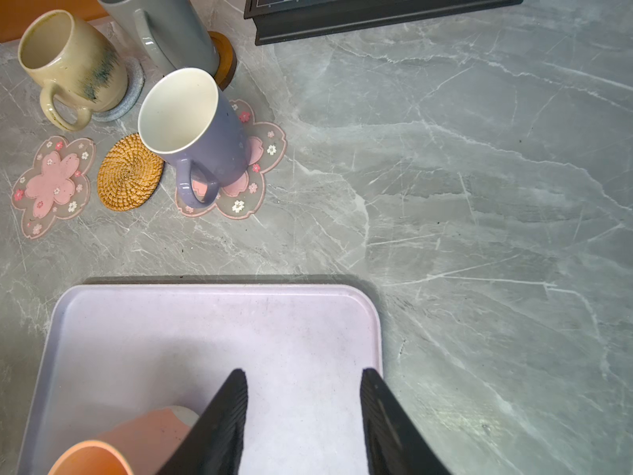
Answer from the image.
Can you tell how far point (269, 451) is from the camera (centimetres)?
24.3cm
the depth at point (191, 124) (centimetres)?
29.4cm
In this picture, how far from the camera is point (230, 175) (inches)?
11.7in
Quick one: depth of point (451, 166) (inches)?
10.7in
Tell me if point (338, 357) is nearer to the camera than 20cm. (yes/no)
no
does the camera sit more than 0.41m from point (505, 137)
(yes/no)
no
